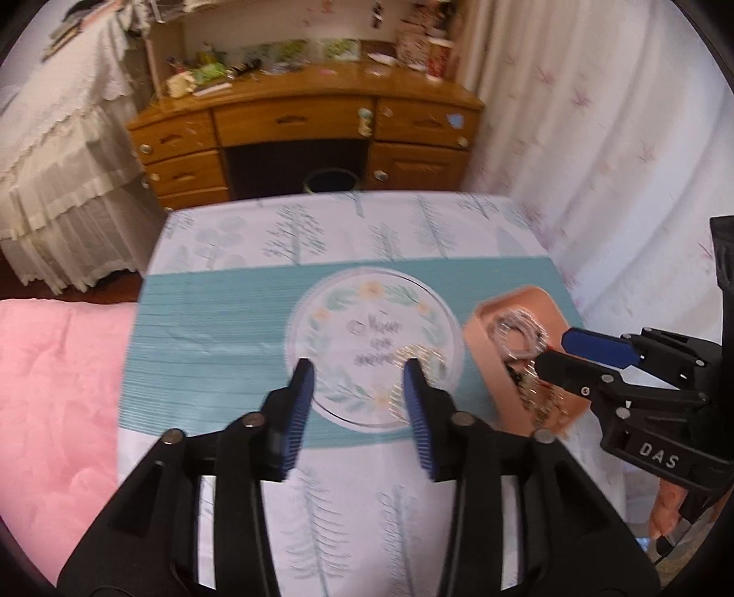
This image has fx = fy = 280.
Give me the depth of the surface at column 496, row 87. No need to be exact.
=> About 0.63 m.
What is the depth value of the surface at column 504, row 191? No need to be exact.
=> About 0.69 m.
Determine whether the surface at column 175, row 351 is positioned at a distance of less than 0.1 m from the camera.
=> No.
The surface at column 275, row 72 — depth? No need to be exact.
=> About 0.76 m.
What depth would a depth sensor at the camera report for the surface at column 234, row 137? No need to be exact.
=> About 0.74 m.
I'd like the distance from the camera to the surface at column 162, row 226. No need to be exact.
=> About 1.00 m.
